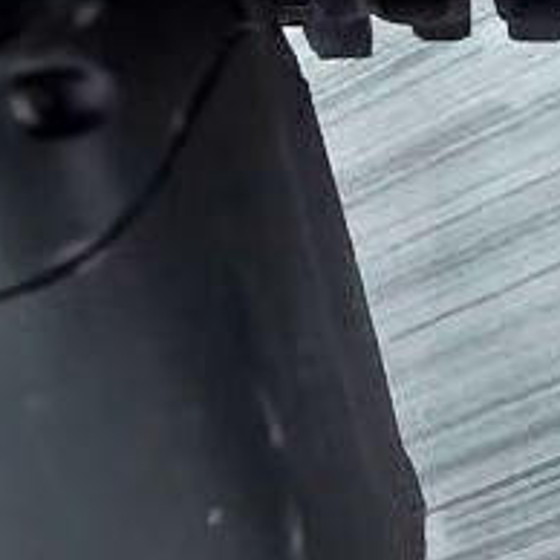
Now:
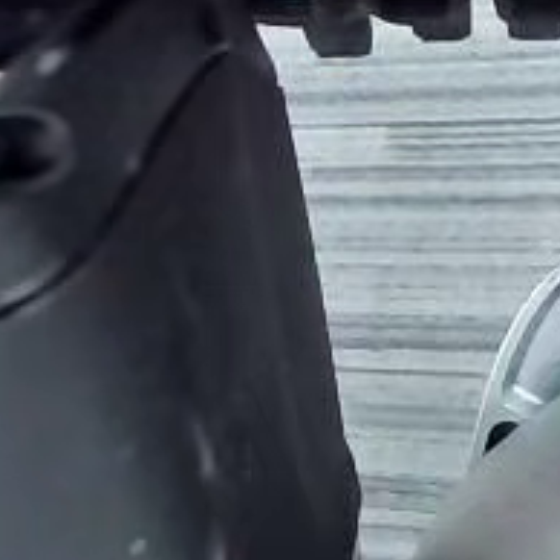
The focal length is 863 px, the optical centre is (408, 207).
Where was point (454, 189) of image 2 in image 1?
[544, 535]
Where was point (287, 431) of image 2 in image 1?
on the gripper
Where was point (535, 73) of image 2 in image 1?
out of view
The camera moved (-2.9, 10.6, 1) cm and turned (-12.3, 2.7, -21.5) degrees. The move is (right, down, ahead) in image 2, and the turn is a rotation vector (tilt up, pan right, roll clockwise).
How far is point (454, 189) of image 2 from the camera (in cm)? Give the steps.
Match in image 1: (544, 535)
Lens distortion: small
With the camera's turn undone = (544, 535) rotated by (12.3, -2.7, 21.5) degrees = (408, 357)
Shift in y = 357 - 189 = 168 px
Pixels from centre = 357 - 207 = 150 px
Depth = (focal length * move down - pixels from centre * move ahead) / shift = (863 * 10.6 - 150 * 1) / 168 = (9147.8 - 150) / 168 = 8997.8 / 168 = 53.6 cm
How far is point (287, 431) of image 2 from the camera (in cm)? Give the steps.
Match in image 1: it moves with the camera, so can't triangulate
Estimated depth ~ 7.0 cm
